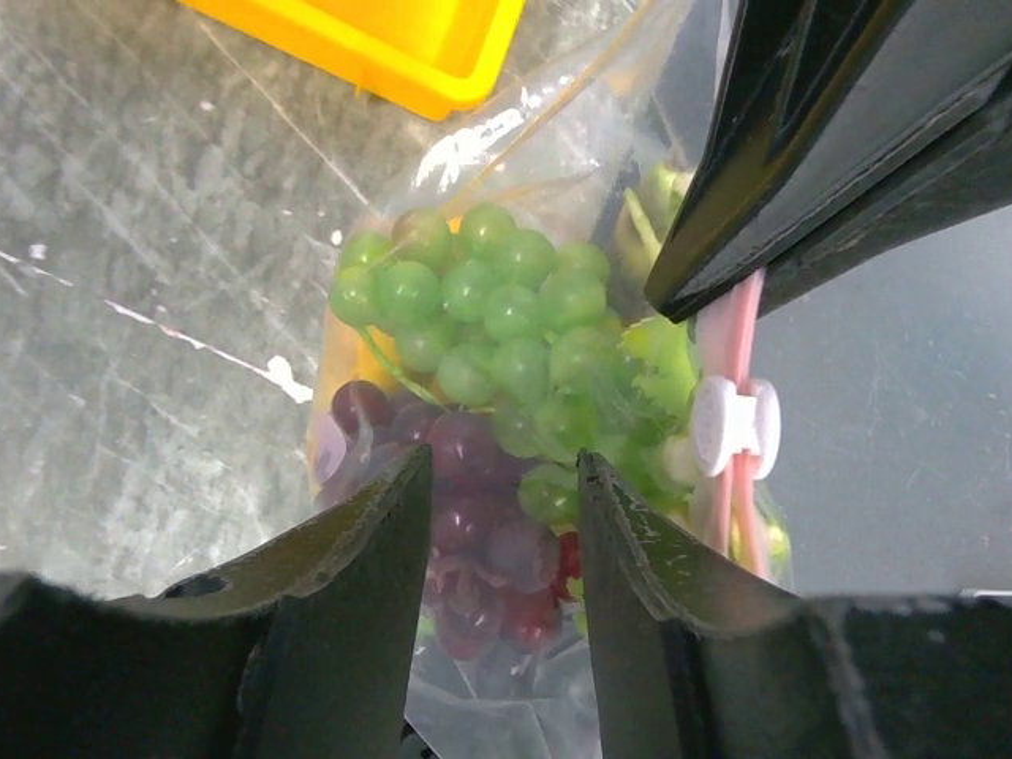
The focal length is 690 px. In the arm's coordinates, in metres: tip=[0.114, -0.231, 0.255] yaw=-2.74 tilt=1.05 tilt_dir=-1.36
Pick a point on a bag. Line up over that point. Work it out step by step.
Bag: at (448, 340)
Spot straight below the gripper: (488, 464)
Offset right in the picture ≈ -0.009 m
Offset up in the picture ≈ 0.031 m
Picture right, in the arm's axes = (cos(yaw), sin(yaw)) = (cos(-2.74), sin(-2.74)) = (-0.920, -0.391)
Picture up, in the arm's axes = (-sin(yaw), cos(yaw)) = (0.391, -0.920)
Move = offset right · picture right + offset up · picture up = -0.009 · (-0.920, -0.391) + 0.031 · (0.391, -0.920) = (0.020, -0.025) m
New position = tip + move = (0.114, -0.231) + (0.020, -0.025) = (0.134, -0.256) m
Distance to move = √(0.020² + (-0.025)²) = 0.032 m
Lined up to begin with (within 0.02 m)? 0.032 ≥ 0.02, so no
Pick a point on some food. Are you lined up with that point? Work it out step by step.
Food: at (532, 380)
Spot straight below the gripper: (488, 464)
Offset right in the picture ≈ 0.007 m
Offset up in the picture ≈ 0.019 m
Picture right, in the arm's axes = (cos(yaw), sin(yaw)) = (cos(-2.74), sin(-2.74)) = (-0.920, -0.391)
Picture up, in the arm's axes = (-sin(yaw), cos(yaw)) = (0.391, -0.920)
Move = offset right · picture right + offset up · picture up = 0.007 · (-0.920, -0.391) + 0.019 · (0.391, -0.920) = (0.001, -0.020) m
New position = tip + move = (0.114, -0.231) + (0.001, -0.020) = (0.115, -0.251) m
Distance to move = √(0.001² + (-0.020)²) = 0.02002 m
Lined up (within 0.02 m)? 0.02002 ≥ 0.02, so no
